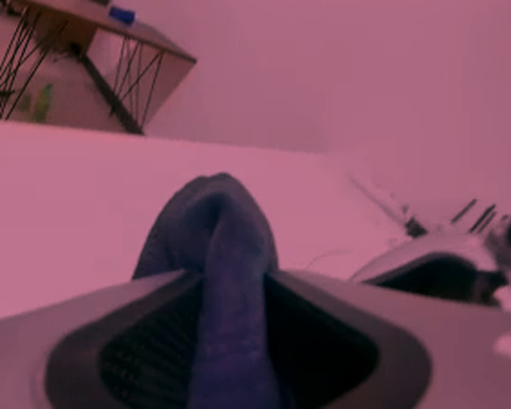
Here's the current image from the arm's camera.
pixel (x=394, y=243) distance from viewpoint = 66.4 centimetres.
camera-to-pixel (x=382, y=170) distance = 101.0 centimetres.
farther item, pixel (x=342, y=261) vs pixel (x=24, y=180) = Pixel (x=342, y=261).
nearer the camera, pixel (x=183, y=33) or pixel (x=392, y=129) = Pixel (x=392, y=129).
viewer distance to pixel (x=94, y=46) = 193.1 centimetres.
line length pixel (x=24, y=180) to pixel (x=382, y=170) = 107.1 centimetres.
